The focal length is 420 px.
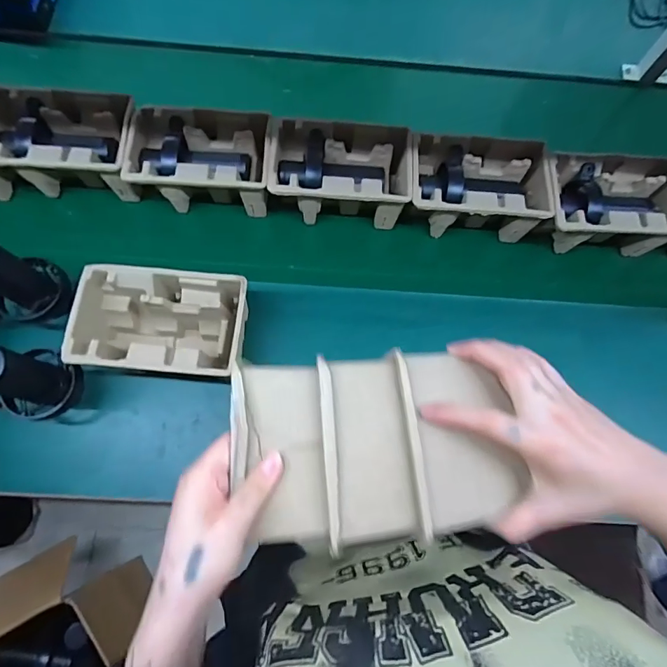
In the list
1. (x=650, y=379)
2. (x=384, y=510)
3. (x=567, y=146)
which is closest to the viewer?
(x=384, y=510)

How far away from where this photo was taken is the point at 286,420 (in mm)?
326

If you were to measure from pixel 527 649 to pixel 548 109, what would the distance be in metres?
1.305

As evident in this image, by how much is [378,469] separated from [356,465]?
17 mm

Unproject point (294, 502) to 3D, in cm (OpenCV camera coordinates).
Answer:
(-2.9, 12.7, 31.6)

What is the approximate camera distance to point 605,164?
0.687m

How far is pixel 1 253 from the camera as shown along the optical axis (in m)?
0.541

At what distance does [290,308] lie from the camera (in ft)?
2.317

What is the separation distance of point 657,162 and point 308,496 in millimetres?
757

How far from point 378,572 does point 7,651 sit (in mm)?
1060

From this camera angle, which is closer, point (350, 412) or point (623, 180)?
point (350, 412)

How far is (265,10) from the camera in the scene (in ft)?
3.472

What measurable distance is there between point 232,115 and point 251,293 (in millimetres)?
293

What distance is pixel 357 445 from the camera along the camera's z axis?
12.36 inches

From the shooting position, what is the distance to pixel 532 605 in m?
0.234

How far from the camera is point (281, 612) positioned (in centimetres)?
28.9

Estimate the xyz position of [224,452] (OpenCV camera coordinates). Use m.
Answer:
(-0.081, 0.088, 0.311)

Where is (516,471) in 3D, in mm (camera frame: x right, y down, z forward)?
(129, 98, 298)

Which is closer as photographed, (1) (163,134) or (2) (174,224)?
(1) (163,134)

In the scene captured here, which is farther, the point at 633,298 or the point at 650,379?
the point at 650,379

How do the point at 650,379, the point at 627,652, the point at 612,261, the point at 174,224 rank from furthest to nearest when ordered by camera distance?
the point at 650,379 > the point at 174,224 > the point at 612,261 > the point at 627,652

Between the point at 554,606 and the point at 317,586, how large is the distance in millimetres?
177

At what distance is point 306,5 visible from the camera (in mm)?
1053
